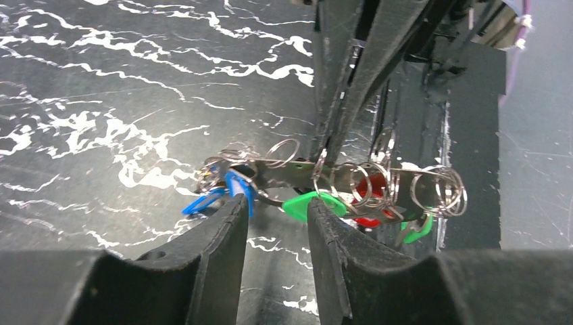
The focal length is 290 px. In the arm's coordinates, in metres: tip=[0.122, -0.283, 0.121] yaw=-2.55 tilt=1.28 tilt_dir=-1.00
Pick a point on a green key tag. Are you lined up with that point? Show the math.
Green key tag: pixel (295, 206)
Going straight down, the gripper lands at: (270, 235)
Gap right in the image ≈ 0.012 m
Gap up in the image ≈ 0.002 m
Image right, in the arm's axes = (cos(yaw), sin(yaw)) = (cos(-2.55), sin(-2.55)) = (-0.830, -0.558)
Image up, in the arm's axes = (-sin(yaw), cos(yaw)) = (0.558, -0.830)
Move = gap right × image right + gap up × image up = 0.012 × (-0.830, -0.558) + 0.002 × (0.558, -0.830) = (-0.009, -0.008) m
New position = tip + move = (0.122, -0.283) + (-0.009, -0.008) = (0.113, -0.291) m
Distance to move = √((-0.009)² + (-0.008)²) = 0.012 m
Lined up (within 0.02 m)? 0.012 < 0.02, so yes
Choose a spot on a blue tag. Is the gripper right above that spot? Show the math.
Blue tag: pixel (237, 184)
Going straight down, the gripper lands at: (270, 235)
Gap right in the image ≈ -0.023 m
Gap up in the image ≈ 0.018 m
Image right, in the arm's axes = (cos(yaw), sin(yaw)) = (cos(-2.55), sin(-2.55)) = (-0.830, -0.558)
Image up, in the arm's axes = (-sin(yaw), cos(yaw)) = (0.558, -0.830)
Move = gap right × image right + gap up × image up = -0.023 × (-0.830, -0.558) + 0.018 × (0.558, -0.830) = (0.029, -0.002) m
New position = tip + move = (0.122, -0.283) + (0.029, -0.002) = (0.151, -0.285) m
Distance to move = √(0.029² + (-0.002)²) = 0.029 m
Lined up (within 0.02 m)? 0.029 ≥ 0.02, so no
